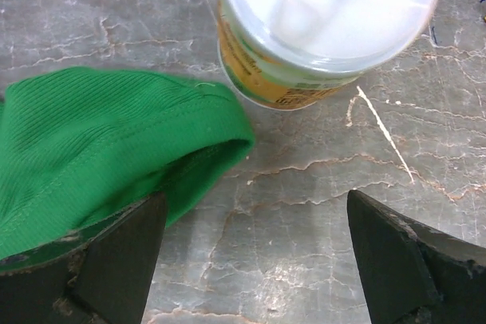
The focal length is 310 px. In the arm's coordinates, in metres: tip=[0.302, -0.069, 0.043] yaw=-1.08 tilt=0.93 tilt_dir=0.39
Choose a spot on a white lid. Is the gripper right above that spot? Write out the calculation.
White lid: at (327, 19)
Spot straight below the gripper: (248, 194)
Error right in the image: about 0.017 m
Error up in the image: about 0.061 m
Image right, in the arm's axes = (cos(yaw), sin(yaw)) = (cos(-1.08), sin(-1.08)) = (0.471, -0.882)
Image up, in the arm's axes = (-sin(yaw), cos(yaw)) = (0.882, 0.471)
Move = error right * image right + error up * image up = 0.017 * (0.471, -0.882) + 0.061 * (0.882, 0.471) = (0.062, 0.014) m
Target = tip + move = (0.302, -0.069) + (0.062, 0.014) = (0.364, -0.055) m
Distance to move = sqrt(0.062^2 + 0.014^2) = 0.064 m
Lined up (within 0.02 m)? 0.064 >= 0.02, so no
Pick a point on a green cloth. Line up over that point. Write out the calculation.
Green cloth: at (94, 139)
Spot straight below the gripper: (248, 194)
Error right in the image: about -0.066 m
Error up in the image: about 0.026 m
Image right, in the arm's axes = (cos(yaw), sin(yaw)) = (cos(-1.08), sin(-1.08)) = (0.471, -0.882)
Image up, in the arm's axes = (-sin(yaw), cos(yaw)) = (0.882, 0.471)
Move = error right * image right + error up * image up = -0.066 * (0.471, -0.882) + 0.026 * (0.882, 0.471) = (-0.008, 0.070) m
Target = tip + move = (0.302, -0.069) + (-0.008, 0.070) = (0.294, 0.001) m
Distance to move = sqrt((-0.008)^2 + 0.070^2) = 0.070 m
Lined up before moving (within 0.02 m)? 0.070 >= 0.02, so no
